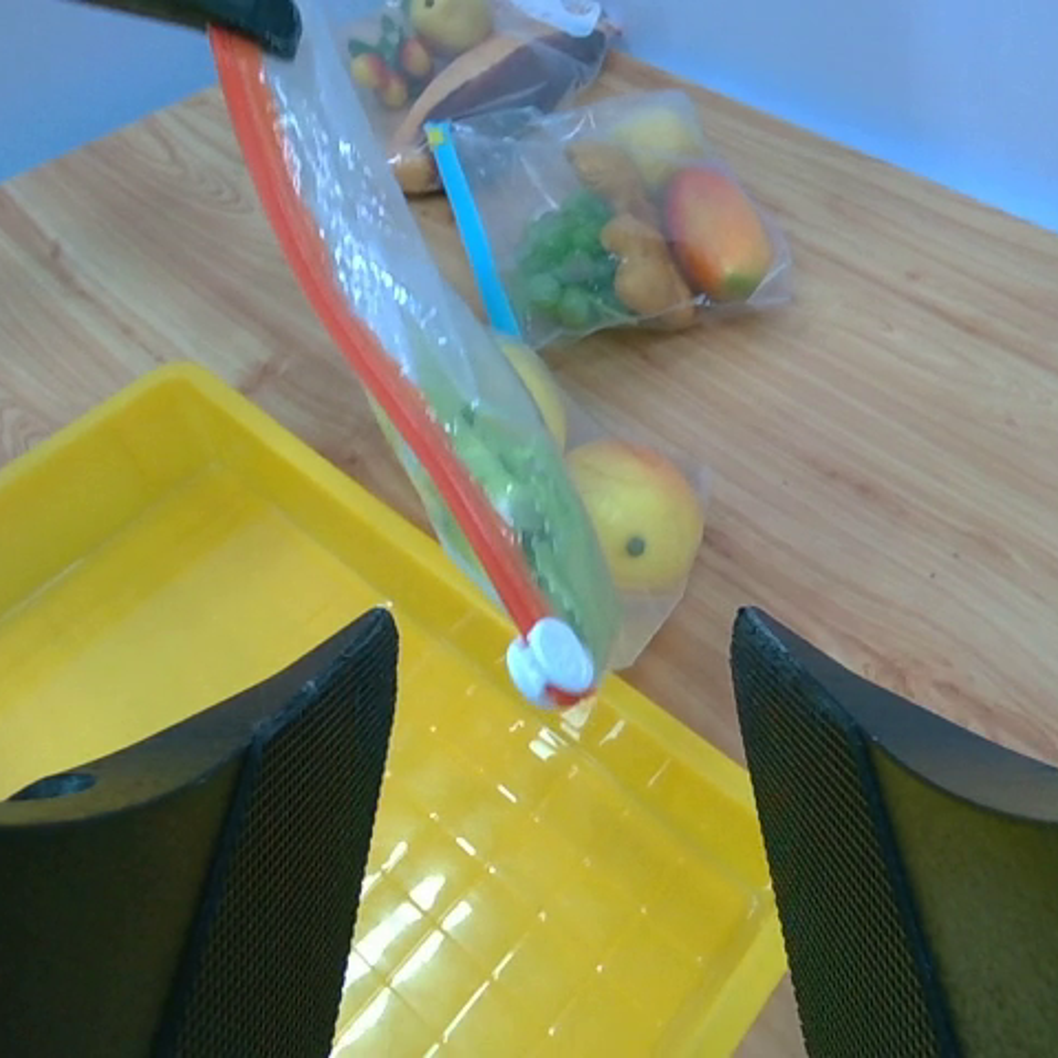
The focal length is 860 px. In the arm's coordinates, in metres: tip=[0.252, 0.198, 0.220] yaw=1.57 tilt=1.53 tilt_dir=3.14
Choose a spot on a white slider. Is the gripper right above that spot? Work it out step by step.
White slider: pixel (552, 657)
Where the gripper would land: (586, 930)
Error right in the picture ≈ -0.004 m
Error up in the picture ≈ 0.010 m
Picture right, in the arm's axes = (cos(yaw), sin(yaw)) = (cos(1.57), sin(1.57)) = (0.001, 1.000)
Picture up, in the arm's axes = (-sin(yaw), cos(yaw)) = (-1.000, 0.001)
Move = error right * picture right + error up * picture up = -0.004 * (0.001, 1.000) + 0.010 * (-1.000, 0.001) = (-0.010, -0.004) m
Goal = tip + move = (0.252, 0.198) + (-0.010, -0.004) = (0.242, 0.194) m
Distance to move = sqrt((-0.010)^2 + (-0.004)^2) = 0.011 m
Lined up (within 0.02 m)? 0.011 < 0.02, so yes
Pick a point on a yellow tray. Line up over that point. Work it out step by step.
Yellow tray: pixel (139, 616)
Where the gripper would land: (586, 930)
Error right in the picture ≈ -0.206 m
Error up in the picture ≈ 0.136 m
Picture right, in the arm's axes = (cos(yaw), sin(yaw)) = (cos(1.57), sin(1.57)) = (0.001, 1.000)
Picture up, in the arm's axes = (-sin(yaw), cos(yaw)) = (-1.000, 0.001)
Move = error right * picture right + error up * picture up = -0.206 * (0.001, 1.000) + 0.136 * (-1.000, 0.001) = (-0.136, -0.206) m
Goal = tip + move = (0.252, 0.198) + (-0.136, -0.206) = (0.116, -0.008) m
Distance to move = sqrt((-0.136)^2 + (-0.206)^2) = 0.247 m
Lined up before moving (within 0.02 m)? 0.247 >= 0.02, so no
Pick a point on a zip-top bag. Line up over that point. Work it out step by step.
Zip-top bag: pixel (428, 378)
Where the gripper would land: (586, 930)
Error right in the picture ≈ -0.034 m
Error up in the picture ≈ 0.080 m
Picture right, in the arm's axes = (cos(yaw), sin(yaw)) = (cos(1.57), sin(1.57)) = (0.001, 1.000)
Picture up, in the arm's axes = (-sin(yaw), cos(yaw)) = (-1.000, 0.001)
Move = error right * picture right + error up * picture up = -0.034 * (0.001, 1.000) + 0.080 * (-1.000, 0.001) = (-0.080, -0.034) m
Goal = tip + move = (0.252, 0.198) + (-0.080, -0.034) = (0.172, 0.164) m
Distance to move = sqrt((-0.080)^2 + (-0.034)^2) = 0.087 m
Lined up before moving (within 0.02 m)? 0.087 >= 0.02, so no
